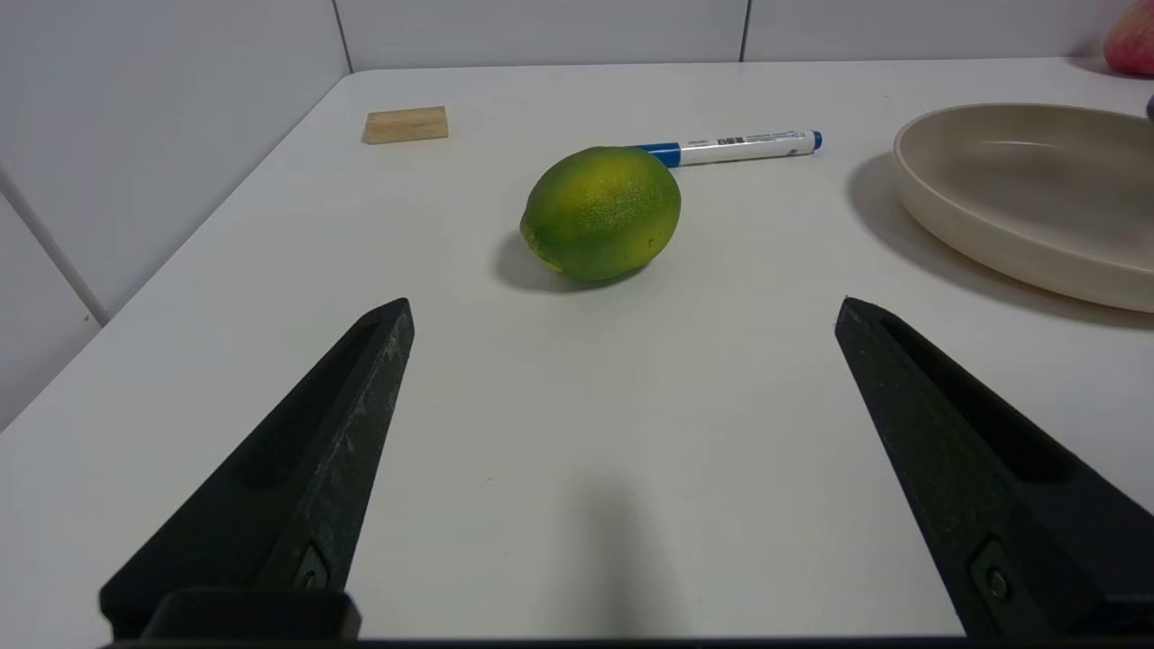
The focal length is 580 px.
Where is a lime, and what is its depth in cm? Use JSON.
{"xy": [601, 214], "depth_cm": 28.5}
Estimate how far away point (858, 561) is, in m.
0.211
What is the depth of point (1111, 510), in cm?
7.5
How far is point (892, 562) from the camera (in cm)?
21.0
